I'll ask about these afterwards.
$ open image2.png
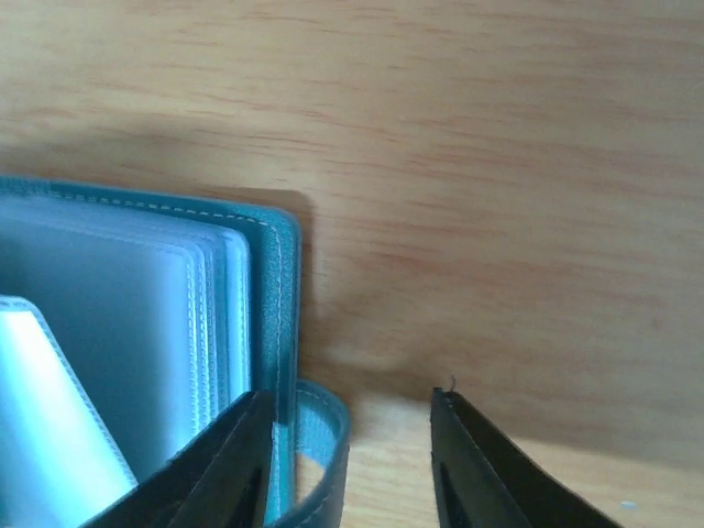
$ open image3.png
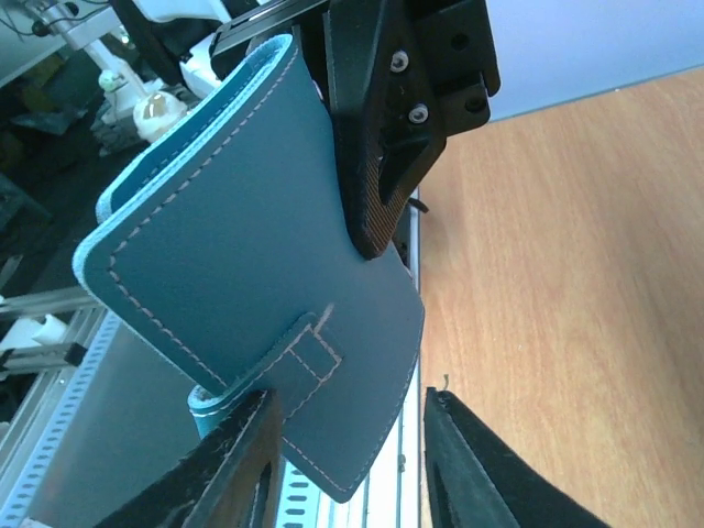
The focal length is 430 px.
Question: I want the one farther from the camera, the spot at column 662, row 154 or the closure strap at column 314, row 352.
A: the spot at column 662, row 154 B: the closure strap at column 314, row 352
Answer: A

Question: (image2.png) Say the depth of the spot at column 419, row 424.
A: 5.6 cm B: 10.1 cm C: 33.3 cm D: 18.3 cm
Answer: B

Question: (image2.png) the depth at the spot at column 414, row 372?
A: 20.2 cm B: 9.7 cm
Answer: B

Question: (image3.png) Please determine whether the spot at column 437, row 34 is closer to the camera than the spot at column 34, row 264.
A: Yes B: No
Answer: A

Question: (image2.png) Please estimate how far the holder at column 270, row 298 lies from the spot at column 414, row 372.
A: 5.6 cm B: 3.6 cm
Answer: B

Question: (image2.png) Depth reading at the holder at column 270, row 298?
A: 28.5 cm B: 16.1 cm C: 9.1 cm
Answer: C

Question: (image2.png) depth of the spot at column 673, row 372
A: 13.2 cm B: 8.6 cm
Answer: B

